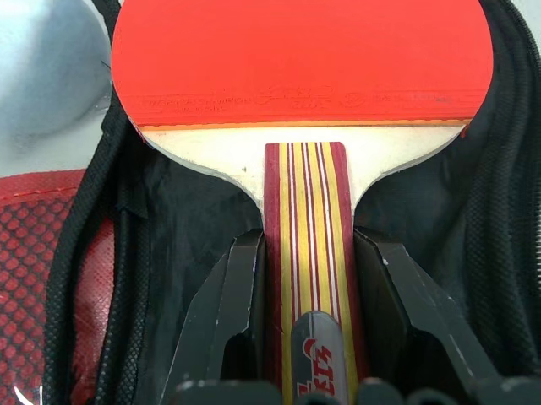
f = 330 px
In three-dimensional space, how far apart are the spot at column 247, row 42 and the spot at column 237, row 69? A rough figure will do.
About 11 mm
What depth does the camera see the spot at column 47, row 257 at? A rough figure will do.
About 110 mm
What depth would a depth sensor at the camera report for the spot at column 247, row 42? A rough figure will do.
About 114 mm
